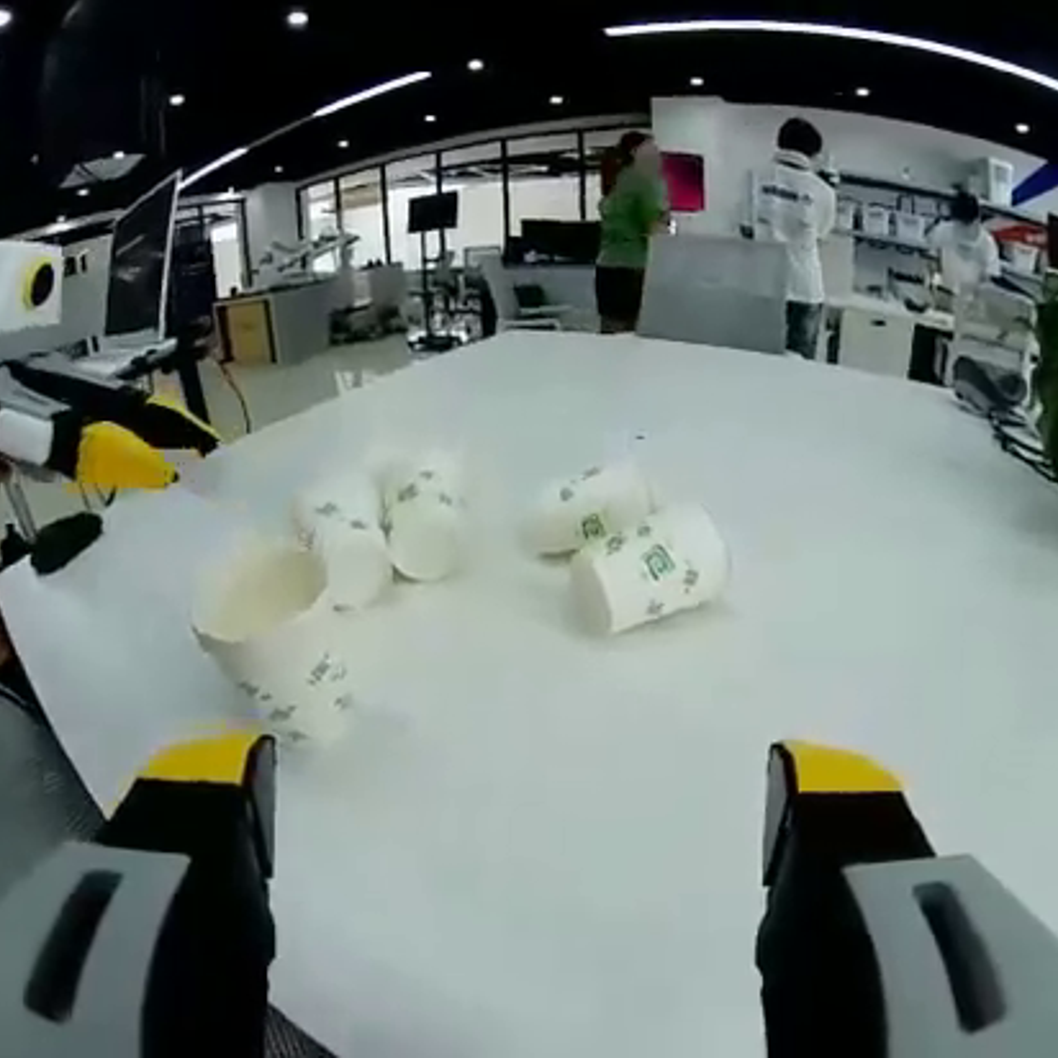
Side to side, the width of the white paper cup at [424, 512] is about 5 cm.
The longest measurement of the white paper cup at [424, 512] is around 9 cm.
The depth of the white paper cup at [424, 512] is 37 cm.
